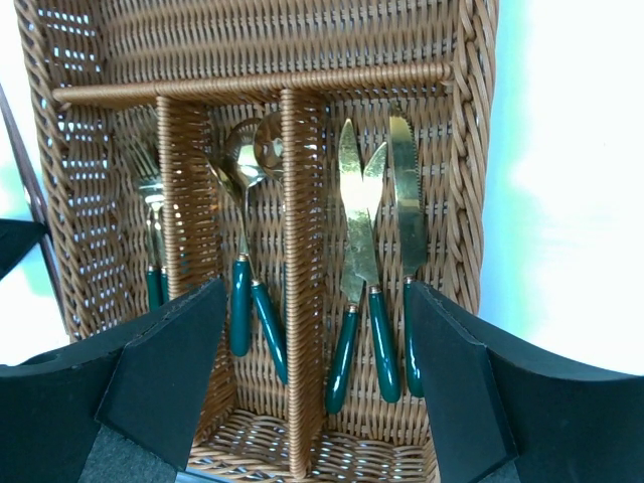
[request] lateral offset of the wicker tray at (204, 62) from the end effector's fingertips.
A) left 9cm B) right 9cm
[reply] A) left 9cm
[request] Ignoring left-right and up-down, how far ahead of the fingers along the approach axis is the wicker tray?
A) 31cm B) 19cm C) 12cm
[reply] B) 19cm
